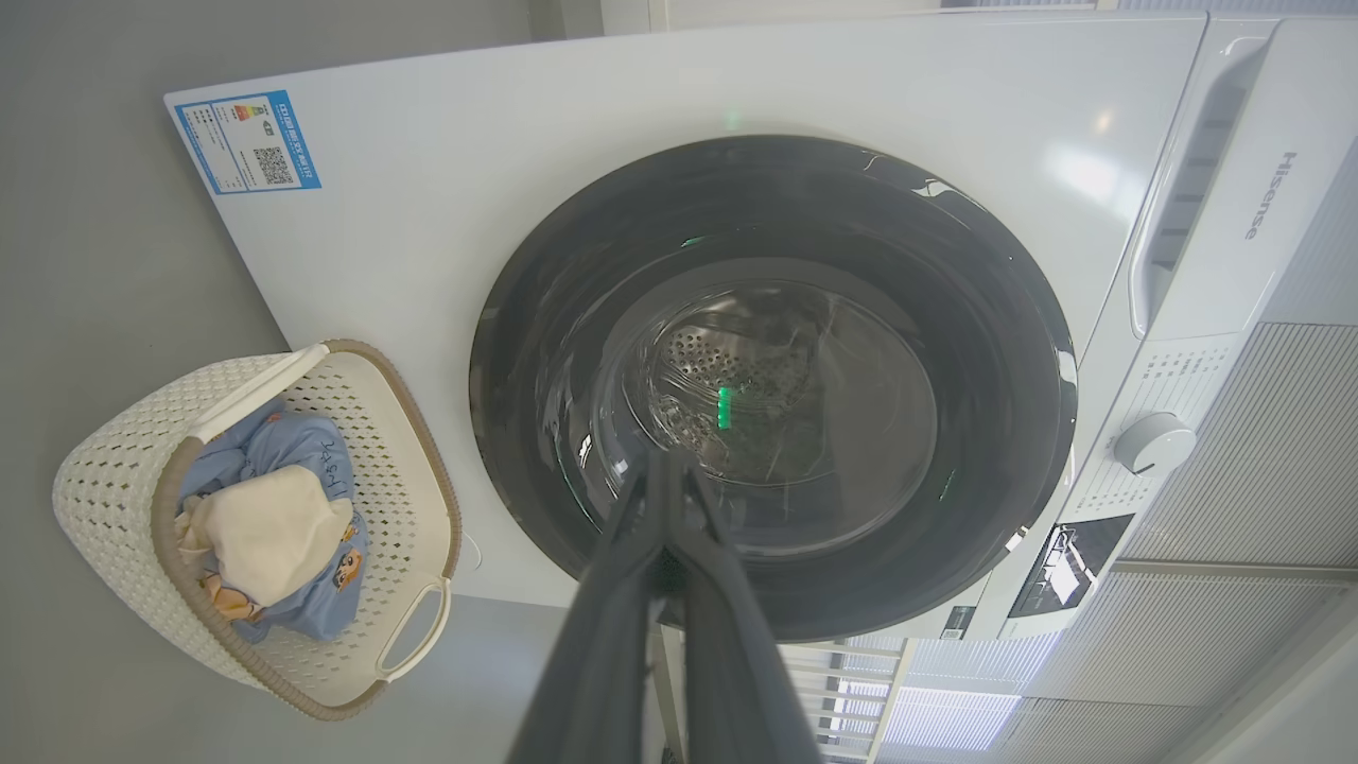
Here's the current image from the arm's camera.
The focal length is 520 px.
The real width of the dial seen at 1155,440 is roughly 0.053 metres.
The straight-line distance between the machine seen at 424,191 and the dial seen at 1155,440 is 0.578 metres.
